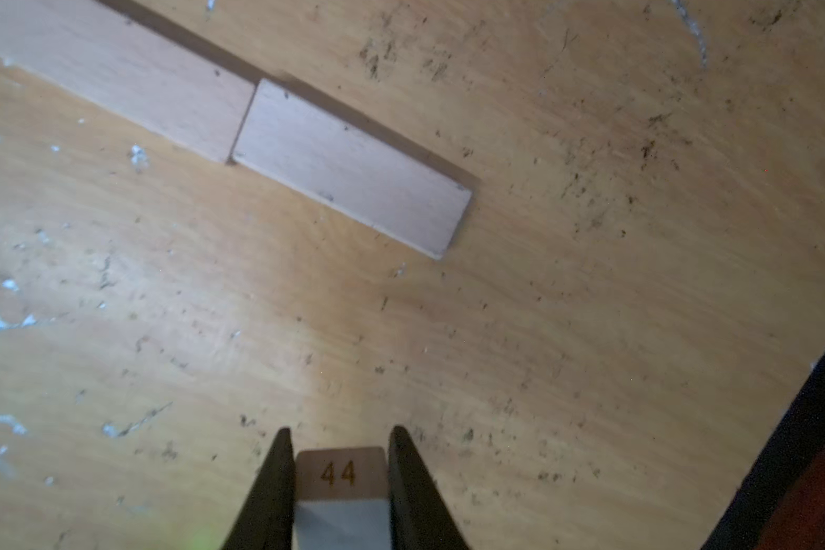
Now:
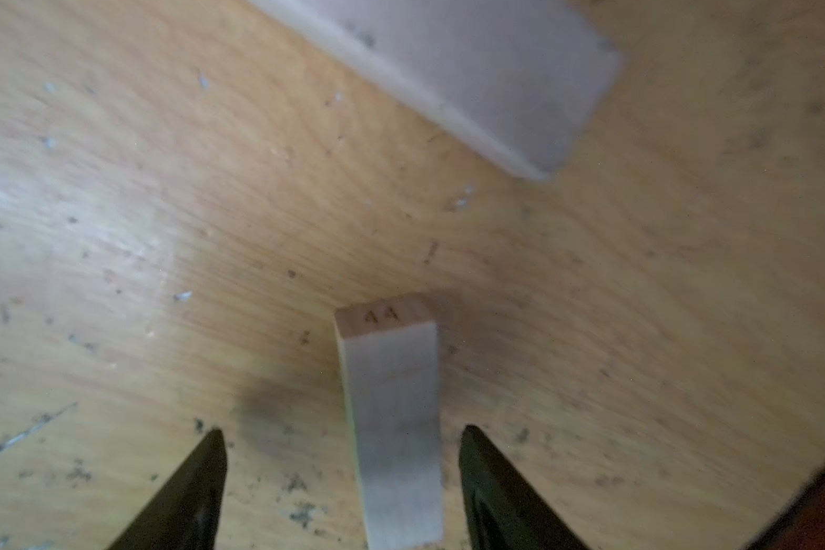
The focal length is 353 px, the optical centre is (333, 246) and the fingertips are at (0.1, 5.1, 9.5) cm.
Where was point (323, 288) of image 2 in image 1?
[318, 327]
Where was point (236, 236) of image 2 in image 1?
[266, 298]
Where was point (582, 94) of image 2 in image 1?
[452, 212]
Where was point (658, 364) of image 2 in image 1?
[565, 379]
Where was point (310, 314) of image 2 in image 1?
[311, 344]
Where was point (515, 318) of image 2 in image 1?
[447, 345]
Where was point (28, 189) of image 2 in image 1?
[158, 276]
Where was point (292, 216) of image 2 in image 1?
[297, 284]
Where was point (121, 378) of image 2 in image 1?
[198, 386]
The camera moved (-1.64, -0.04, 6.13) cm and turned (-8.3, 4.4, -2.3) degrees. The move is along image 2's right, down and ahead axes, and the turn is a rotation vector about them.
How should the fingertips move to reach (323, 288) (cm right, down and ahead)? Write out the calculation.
Match in image 1: (318, 327)
Lens distortion: small
Corrected for the turn = (318, 327) rotated by (8.3, -4.4, 2.3) degrees = (289, 274)
Parallax in x = 289 - 323 = -34 px
Pixels from centre = 289 - 333 = -44 px
Depth = (focal length · move right - pixels from centre · move ahead) / parallax = (353 · (-1.64) - (-44) · 6.13) / (-34) = (-578.92 - (-269.72)) / (-34) = -309.2 / (-34) = 9.1 cm
Right of the camera = (x - centre x) · depth / focal length = (323 - 333) · 9.1 / 353 = -0.3 cm
Down from the camera = (y - centre y) · depth / focal length = (288 - 246) · 9.1 / 353 = 1.1 cm
Offset = (right, down, depth) - fingertips = (-0.3, 1.1, 9.1) - (0.1, 5.1, 9.5) = (-0.4, -4.0, -0.4) cm
Between the fingers? no
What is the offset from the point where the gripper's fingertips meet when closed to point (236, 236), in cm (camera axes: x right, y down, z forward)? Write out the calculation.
Match in image 1: (266, 298)
Lens distortion: small
Corrected for the turn = (266, 298) rotated by (8.3, -4.4, 2.3) degrees = (237, 244)
Parallax in y = 244 - 236 = 8 px, too small to triangulate
Depth ≈ 8.5 cm
Right of the camera = (x - centre x) · depth / focal length = (236 - 333) · 8.5 / 353 = -2.3 cm
Down from the camera = (y - centre y) · depth / focal length = (236 - 246) · 8.5 / 353 = -0.2 cm
Offset = (right, down, depth) - fingertips = (-2.3, -0.2, 8.5) - (0.1, 5.1, 9.5) = (-2.4, -5.3, -1.0) cm
Between the fingers? no
